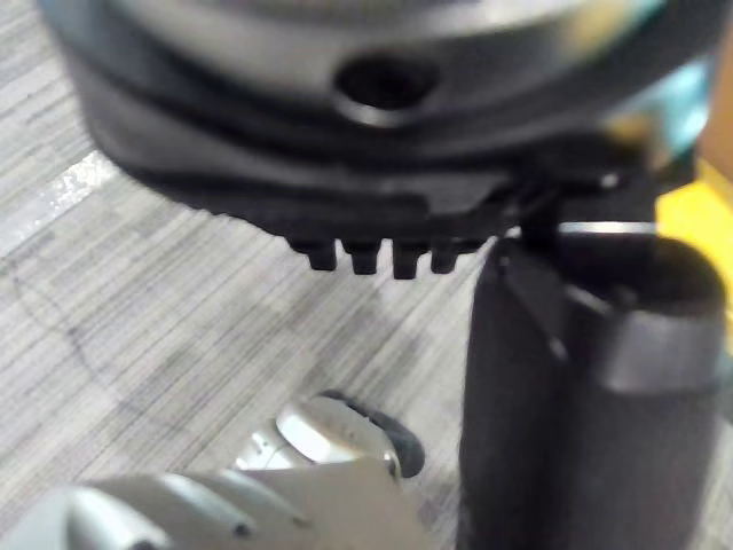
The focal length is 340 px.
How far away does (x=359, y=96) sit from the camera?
0.137ft

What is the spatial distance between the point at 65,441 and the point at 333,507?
607 mm

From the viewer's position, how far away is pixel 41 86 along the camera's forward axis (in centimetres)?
57.3

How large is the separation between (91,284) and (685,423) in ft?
2.303

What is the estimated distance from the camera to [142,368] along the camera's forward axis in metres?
0.529

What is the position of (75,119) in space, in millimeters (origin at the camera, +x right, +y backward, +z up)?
(-525, -574, 298)

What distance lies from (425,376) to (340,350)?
15.4 cm

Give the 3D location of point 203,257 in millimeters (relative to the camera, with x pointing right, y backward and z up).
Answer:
(-297, -567, 61)

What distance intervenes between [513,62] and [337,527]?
0.127 meters

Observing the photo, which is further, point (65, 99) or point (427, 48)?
point (65, 99)

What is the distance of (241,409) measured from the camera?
0.539 m

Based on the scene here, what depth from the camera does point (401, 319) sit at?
597mm

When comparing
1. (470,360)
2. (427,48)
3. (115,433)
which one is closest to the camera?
(427,48)

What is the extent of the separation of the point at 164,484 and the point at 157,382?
53.8 cm

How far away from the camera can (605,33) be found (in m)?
0.037

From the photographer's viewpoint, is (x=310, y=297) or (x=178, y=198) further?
(x=310, y=297)

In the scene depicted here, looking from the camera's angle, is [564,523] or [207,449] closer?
[564,523]

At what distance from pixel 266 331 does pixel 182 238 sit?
0.208 meters

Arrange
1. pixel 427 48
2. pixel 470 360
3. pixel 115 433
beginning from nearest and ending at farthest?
pixel 427 48, pixel 470 360, pixel 115 433

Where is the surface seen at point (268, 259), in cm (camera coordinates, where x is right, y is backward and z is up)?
(-19.3, -57.9, 5.8)

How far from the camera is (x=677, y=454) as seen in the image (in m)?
0.040

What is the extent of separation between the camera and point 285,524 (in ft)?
0.310

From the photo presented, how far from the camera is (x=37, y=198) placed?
1.779ft
